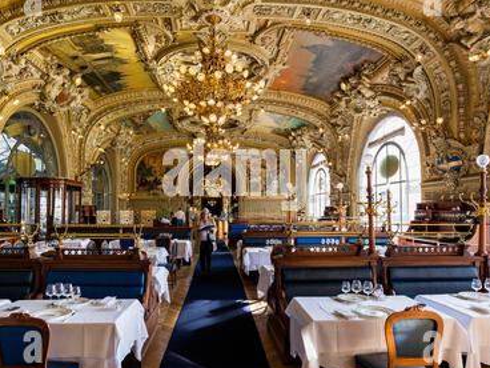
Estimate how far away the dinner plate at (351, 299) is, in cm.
316.9
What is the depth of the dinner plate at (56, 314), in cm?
281.2
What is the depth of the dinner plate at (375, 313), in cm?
280.3
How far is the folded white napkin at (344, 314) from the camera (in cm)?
274.8
